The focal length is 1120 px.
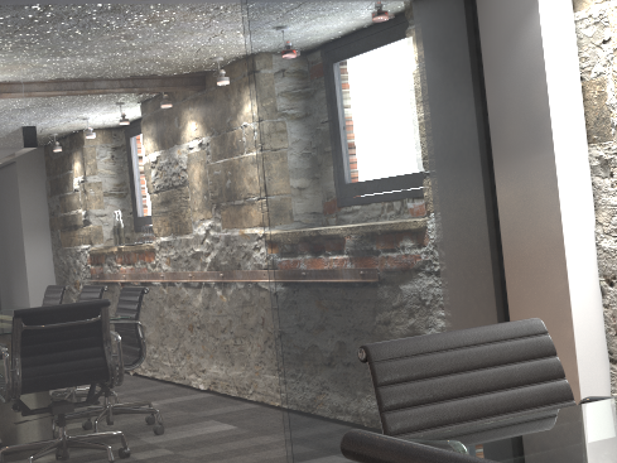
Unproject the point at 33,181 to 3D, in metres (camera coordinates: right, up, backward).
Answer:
(-0.91, 0.17, -3.65)

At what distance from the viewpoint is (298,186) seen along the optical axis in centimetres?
408

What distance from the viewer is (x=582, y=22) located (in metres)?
4.19

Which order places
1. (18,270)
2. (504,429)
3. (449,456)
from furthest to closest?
(18,270)
(504,429)
(449,456)

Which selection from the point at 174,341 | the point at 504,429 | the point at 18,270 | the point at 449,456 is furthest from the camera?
the point at 174,341

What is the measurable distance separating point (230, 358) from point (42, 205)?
0.86 metres

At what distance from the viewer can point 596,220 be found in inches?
166

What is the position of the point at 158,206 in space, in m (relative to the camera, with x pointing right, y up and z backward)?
(-0.52, 0.09, -3.85)

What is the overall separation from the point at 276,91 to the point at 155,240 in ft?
2.33

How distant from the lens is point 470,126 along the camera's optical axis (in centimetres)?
445

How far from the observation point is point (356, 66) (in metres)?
4.22

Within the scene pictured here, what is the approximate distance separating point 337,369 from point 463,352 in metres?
1.73

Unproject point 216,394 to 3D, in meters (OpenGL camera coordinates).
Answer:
(-0.32, -0.57, -3.93)

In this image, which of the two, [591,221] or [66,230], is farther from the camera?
[591,221]

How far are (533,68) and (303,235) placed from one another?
1.06 meters

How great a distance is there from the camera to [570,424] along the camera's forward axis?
1.97m

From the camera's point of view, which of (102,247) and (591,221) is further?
(591,221)

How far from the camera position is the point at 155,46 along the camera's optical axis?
3875mm

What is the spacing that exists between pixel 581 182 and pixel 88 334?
1880 mm

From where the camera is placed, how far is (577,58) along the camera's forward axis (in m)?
4.22

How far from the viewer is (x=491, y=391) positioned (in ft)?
7.95

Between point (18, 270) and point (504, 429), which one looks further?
point (18, 270)

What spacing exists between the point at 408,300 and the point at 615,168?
895mm
